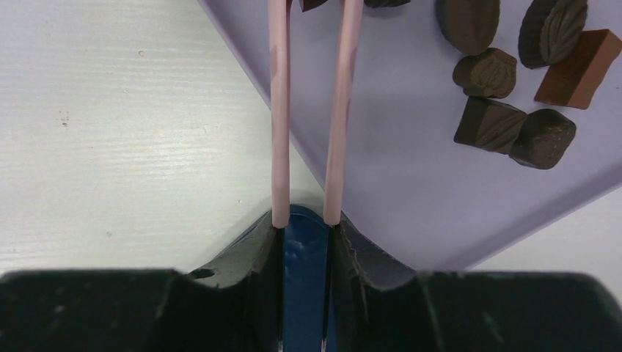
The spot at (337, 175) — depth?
11.9 centimeters
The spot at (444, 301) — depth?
3.2 centimeters
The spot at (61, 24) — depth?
14.1 centimeters
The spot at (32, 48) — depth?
14.3 centimeters
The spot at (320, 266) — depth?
19.0 centimeters
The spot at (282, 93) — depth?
11.1 centimeters
